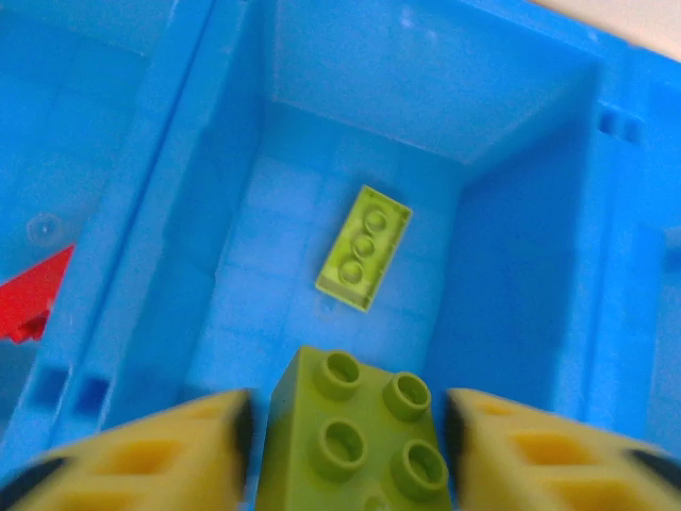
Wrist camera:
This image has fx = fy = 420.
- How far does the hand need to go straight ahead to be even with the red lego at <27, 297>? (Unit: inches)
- Ignoring sideways offset, the red lego at <27, 297> is ahead of the fingertips along the tool axis by 3.2 inches.
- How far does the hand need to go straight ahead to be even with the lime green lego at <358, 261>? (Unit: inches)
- Ignoring sideways offset, the lime green lego at <358, 261> is ahead of the fingertips along the tool axis by 5.5 inches.
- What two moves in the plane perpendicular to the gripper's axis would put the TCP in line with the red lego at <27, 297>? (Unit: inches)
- The in-plane displacement from the gripper axis to the red lego at <27, 297> amounts to 5.4 inches left and 0.9 inches down.
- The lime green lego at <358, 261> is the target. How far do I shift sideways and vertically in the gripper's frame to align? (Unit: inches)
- The in-plane displacement from the gripper axis to the lime green lego at <358, 261> amounts to 0.3 inches right and 1.3 inches down.
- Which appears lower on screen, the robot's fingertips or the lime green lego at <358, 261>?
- In the photo, the robot's fingertips appear lower than the lime green lego at <358, 261>.
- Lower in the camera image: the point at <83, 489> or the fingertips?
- The point at <83, 489> is lower in the camera image.
